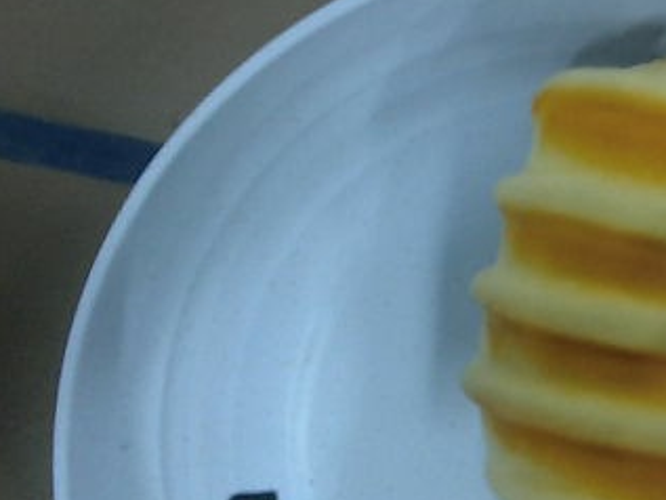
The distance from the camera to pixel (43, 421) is 22 cm.
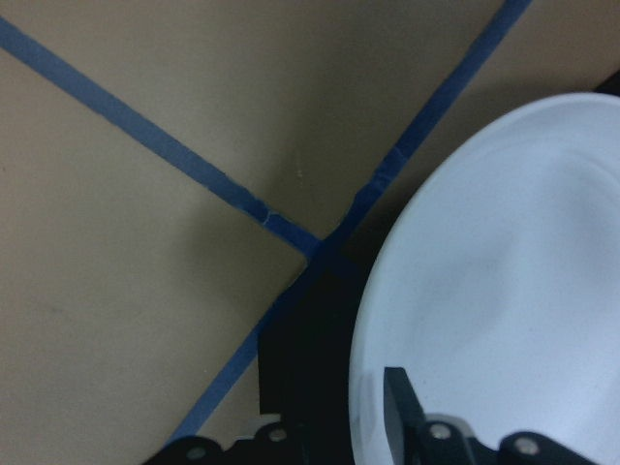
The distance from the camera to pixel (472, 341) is 20 cm.
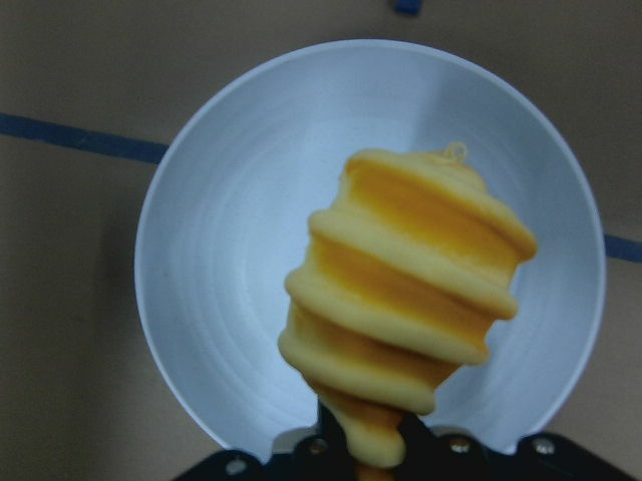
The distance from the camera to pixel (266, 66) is 19 cm.
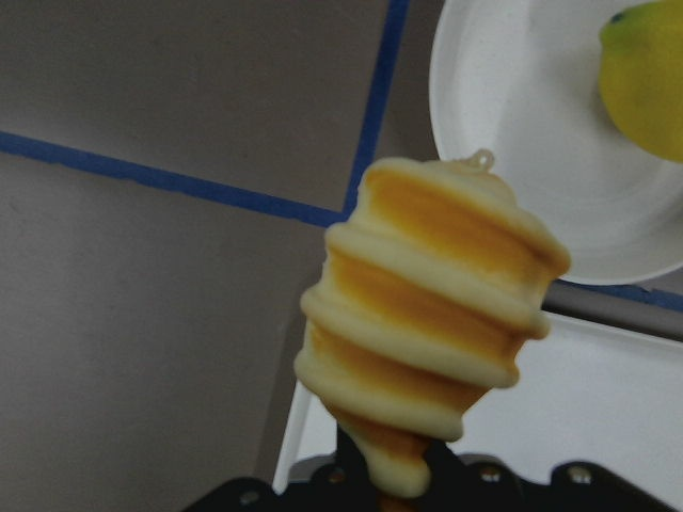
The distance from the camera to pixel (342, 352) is 13 cm.
